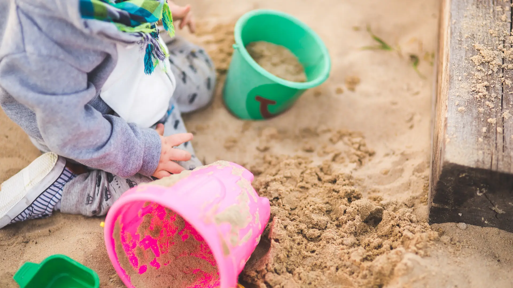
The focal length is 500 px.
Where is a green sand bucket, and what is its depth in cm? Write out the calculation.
Pixel: (259, 81)
Edges: (237, 116), (300, 21)
Span in pixels = sqrt((300 - 237)^2 + (116 - 21)^2) = 114 px
Physical span ≈ 19.0 cm
Distance from the camera = focal length * physical span / span in pixels = 500 * 19.0 / 114 = 83.3 cm
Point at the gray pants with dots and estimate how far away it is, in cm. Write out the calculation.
Pixel: (183, 100)
Edges: (80, 214), (210, 58)
Span in pixels = sqrt((210 - 80)^2 + (214 - 58)^2) = 203 px
Physical span ≈ 31.7 cm
Distance from the camera = focal length * physical span / span in pixels = 500 * 31.7 / 203 = 78.1 cm
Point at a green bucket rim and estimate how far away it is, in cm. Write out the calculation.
Pixel: (265, 72)
Edges: (237, 21), (327, 78)
Span in pixels = sqrt((327 - 237)^2 + (78 - 21)^2) = 107 px
Physical span ≈ 16.5 cm
Distance from the camera = focal length * physical span / span in pixels = 500 * 16.5 / 107 = 77.1 cm
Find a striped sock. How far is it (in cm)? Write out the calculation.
Pixel: (46, 199)
Edges: (11, 222), (72, 173)
Span in pixels = sqrt((72 - 11)^2 + (222 - 173)^2) = 78 px
Physical span ≈ 10.9 cm
Distance from the camera = focal length * physical span / span in pixels = 500 * 10.9 / 78 = 69.9 cm
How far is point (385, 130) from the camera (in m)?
0.848
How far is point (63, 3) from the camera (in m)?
0.533
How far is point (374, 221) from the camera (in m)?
0.680
